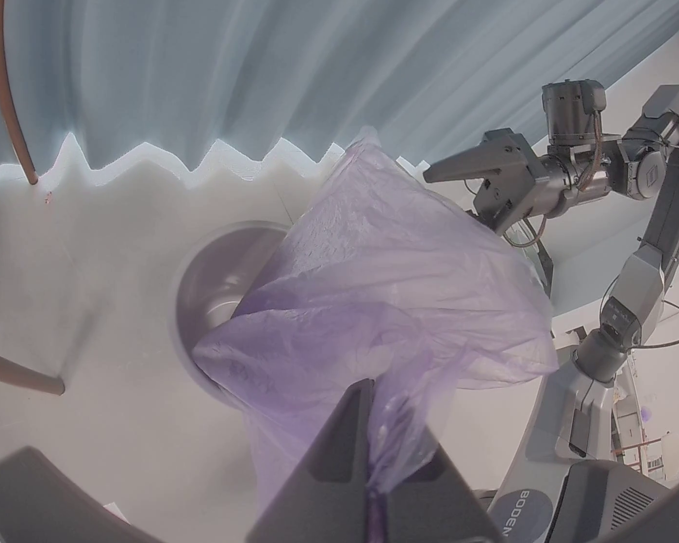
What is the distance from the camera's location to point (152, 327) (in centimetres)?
39.2

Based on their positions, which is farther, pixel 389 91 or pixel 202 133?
pixel 389 91

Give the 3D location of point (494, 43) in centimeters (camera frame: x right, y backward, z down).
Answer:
(46.4, -50.0, -70.8)

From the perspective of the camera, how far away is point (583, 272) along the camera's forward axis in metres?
1.269

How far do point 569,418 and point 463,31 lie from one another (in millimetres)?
879

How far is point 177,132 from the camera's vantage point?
44.2cm

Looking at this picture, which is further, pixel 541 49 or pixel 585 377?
pixel 541 49

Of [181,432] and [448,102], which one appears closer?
[181,432]

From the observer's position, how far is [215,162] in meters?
0.593

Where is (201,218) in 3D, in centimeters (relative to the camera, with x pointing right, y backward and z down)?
(-31.1, -52.0, -11.4)

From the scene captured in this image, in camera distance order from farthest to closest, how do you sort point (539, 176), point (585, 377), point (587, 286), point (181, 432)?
point (587, 286)
point (181, 432)
point (585, 377)
point (539, 176)

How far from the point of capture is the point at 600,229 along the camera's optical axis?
4.631 ft

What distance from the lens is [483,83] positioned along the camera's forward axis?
2.239ft

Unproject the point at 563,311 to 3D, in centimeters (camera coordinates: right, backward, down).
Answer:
(123.5, -106.5, 25.0)

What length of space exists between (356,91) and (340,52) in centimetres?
10.7

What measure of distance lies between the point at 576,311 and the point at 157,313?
1699 millimetres

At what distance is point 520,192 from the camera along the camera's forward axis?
0.157 metres

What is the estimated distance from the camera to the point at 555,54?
1.827 feet

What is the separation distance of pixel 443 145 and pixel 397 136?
1.133ft

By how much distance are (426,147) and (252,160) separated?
78.2cm

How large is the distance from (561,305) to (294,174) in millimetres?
1578

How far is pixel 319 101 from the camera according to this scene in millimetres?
589

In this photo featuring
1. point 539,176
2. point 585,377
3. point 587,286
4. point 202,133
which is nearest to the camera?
point 539,176
